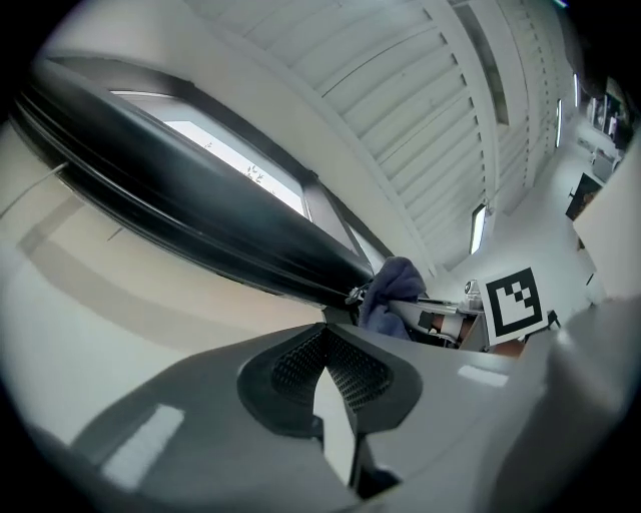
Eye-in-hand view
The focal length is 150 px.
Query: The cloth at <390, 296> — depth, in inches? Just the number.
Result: 7
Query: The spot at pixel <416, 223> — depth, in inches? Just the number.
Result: 64
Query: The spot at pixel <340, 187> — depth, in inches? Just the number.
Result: 41
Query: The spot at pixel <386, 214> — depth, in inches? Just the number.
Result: 52
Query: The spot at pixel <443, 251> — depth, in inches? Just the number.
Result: 86
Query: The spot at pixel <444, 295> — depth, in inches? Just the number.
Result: 85
